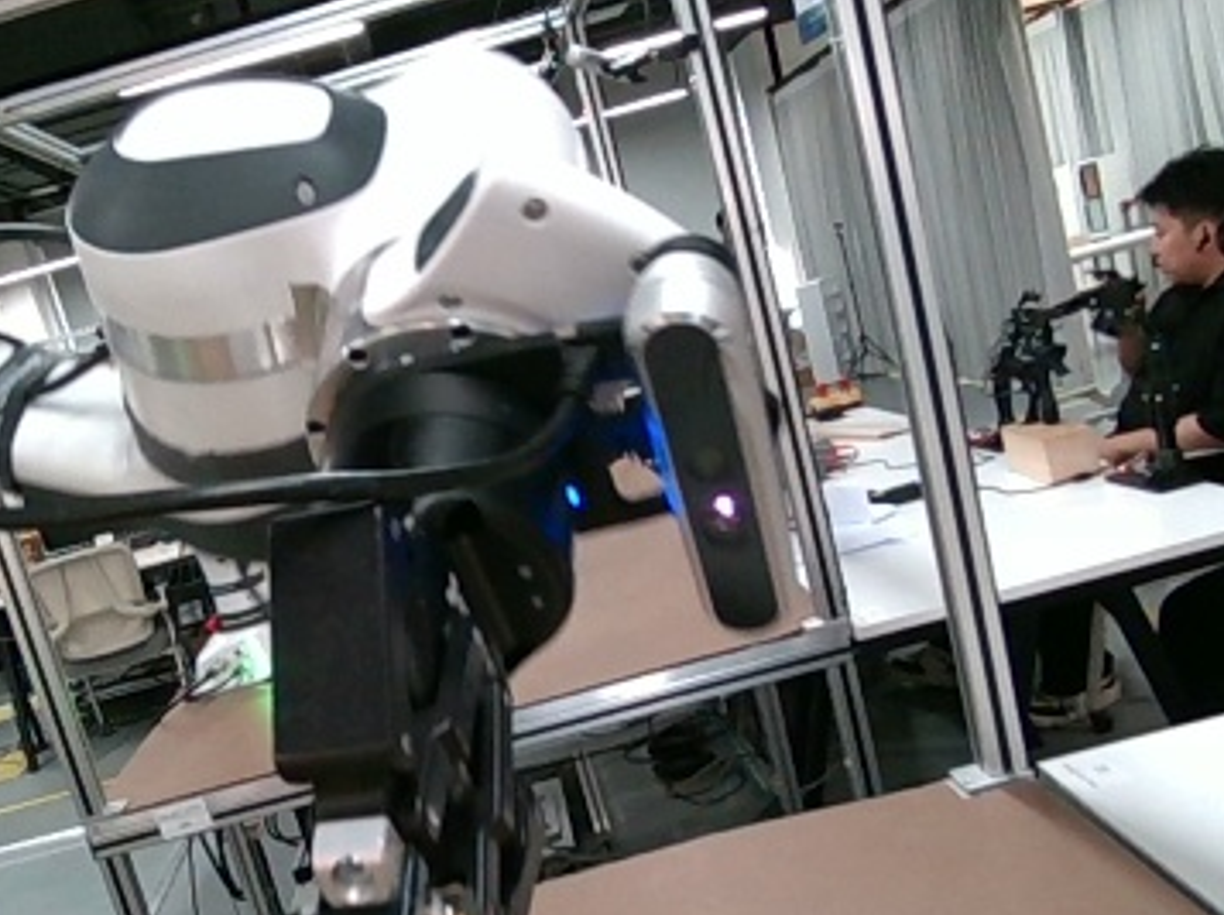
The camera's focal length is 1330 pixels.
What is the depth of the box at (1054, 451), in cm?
258.8
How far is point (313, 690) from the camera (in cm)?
35.3
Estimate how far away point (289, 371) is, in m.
0.396
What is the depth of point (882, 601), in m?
2.114
